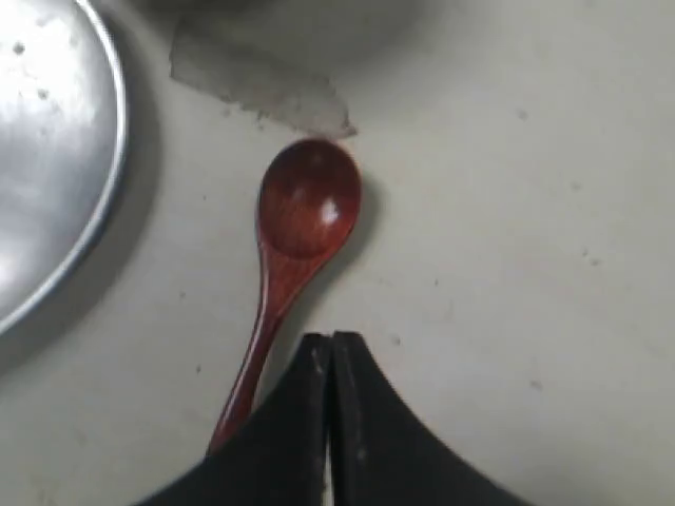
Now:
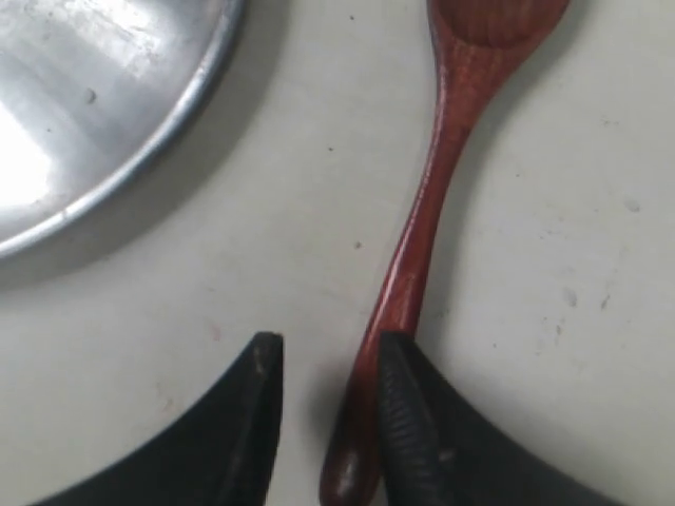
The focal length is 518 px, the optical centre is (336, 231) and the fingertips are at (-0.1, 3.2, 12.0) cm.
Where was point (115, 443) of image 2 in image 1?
out of view
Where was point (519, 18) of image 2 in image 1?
[321, 233]
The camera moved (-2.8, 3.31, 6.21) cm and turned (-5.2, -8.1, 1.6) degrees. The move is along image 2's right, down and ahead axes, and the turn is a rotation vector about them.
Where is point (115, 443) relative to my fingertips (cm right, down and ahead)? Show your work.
Match in image 1: out of view, so can't triangulate
Estimated depth ≈ 13.5 cm
Right of the camera = (x - centre x) * depth / focal length = (115 - 336) * 13.5 / 518 = -5.8 cm
Down from the camera = (y - centre y) * depth / focal length = (443 - 231) * 13.5 / 518 = 5.5 cm
From the fingertips = (right, down, depth) - fingertips = (-5.8, 5.5, 13.5) - (-0.1, 3.2, 12.0) = (-5.7, 2.3, 1.5) cm
Between the fingers? no
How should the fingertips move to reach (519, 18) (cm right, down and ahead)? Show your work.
Match in image 1: (321, 233)
Lens distortion: small
With the camera's turn undone = (321, 233) rotated by (5.2, 8.1, -1.6) degrees = (394, 185)
Disparity in y = 185 - 18 = 167 px
Pixels from centre = 185 - 231 = -46 px
Depth = (focal length * move down - pixels from centre * move ahead) / disparity = (518 * 3.31 - (-46) * 6.21) / 167 = (1714.58 - (-285.66)) / 167 = 2000.24 / 167 = 12.0 cm
Right of the camera = (x - centre x) * depth / focal length = (519 - 336) * 12.0 / 518 = 4.2 cm
Down from the camera = (y - centre y) * depth / focal length = (18 - 231) * 12.0 / 518 = -4.9 cm
From the fingertips = (right, down, depth) - fingertips = (4.2, -4.9, 12.0) - (-0.1, 3.2, 12.0) = (4.3, -8.1, 0.0) cm
Between the fingers? no
